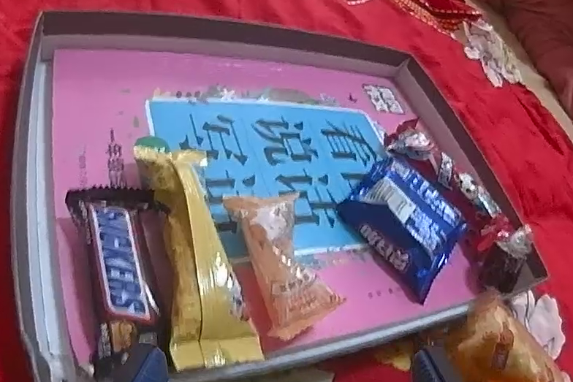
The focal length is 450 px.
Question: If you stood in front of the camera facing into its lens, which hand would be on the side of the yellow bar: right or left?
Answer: right

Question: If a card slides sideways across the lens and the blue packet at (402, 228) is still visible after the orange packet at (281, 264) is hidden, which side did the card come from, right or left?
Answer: left

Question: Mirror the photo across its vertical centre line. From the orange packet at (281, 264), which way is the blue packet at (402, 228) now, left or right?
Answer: left

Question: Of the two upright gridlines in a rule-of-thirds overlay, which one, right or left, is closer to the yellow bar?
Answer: left

